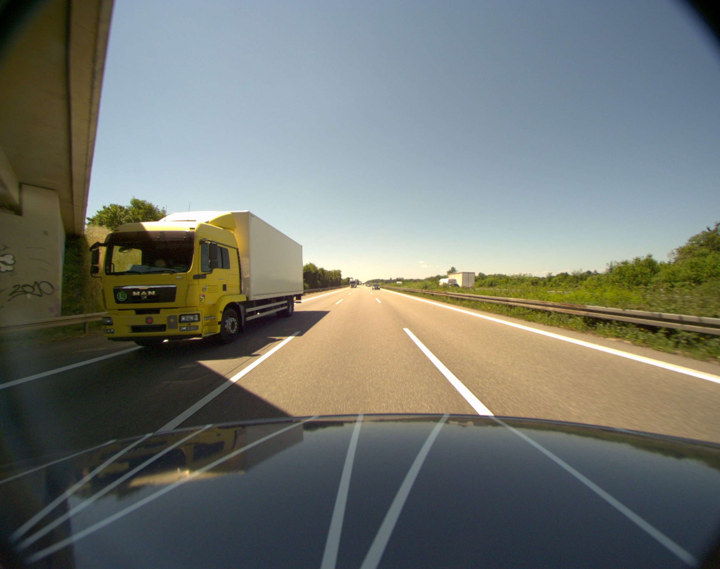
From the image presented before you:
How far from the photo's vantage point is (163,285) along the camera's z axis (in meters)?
5.74

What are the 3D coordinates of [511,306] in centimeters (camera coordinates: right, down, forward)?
(641, 80, 1078)

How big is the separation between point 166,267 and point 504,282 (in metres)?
64.7

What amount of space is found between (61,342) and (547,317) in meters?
17.1

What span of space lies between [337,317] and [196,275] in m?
7.39

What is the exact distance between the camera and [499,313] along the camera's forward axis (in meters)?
11.4

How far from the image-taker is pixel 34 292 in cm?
1019

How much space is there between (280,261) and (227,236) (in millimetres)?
3206

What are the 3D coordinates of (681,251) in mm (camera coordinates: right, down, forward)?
(63175, -7017, 49853)

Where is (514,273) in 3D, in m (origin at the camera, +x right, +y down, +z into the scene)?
(35.19, -3.14, 58.02)

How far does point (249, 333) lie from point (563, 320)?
11.1m

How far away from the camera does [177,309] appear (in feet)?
18.8

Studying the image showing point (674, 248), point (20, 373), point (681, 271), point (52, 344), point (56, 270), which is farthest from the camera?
point (674, 248)

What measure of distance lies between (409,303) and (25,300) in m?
19.4

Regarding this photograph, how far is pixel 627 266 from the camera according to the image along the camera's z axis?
29.5 meters

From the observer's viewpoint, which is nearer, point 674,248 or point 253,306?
point 253,306

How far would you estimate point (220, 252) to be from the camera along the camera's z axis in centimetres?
675

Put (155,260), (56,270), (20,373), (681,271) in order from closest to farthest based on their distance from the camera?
1. (20,373)
2. (155,260)
3. (56,270)
4. (681,271)

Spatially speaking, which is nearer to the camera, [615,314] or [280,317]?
[615,314]

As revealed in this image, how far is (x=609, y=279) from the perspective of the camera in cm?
3166

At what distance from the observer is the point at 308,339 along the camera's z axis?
25.6 ft

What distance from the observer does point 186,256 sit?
274 inches
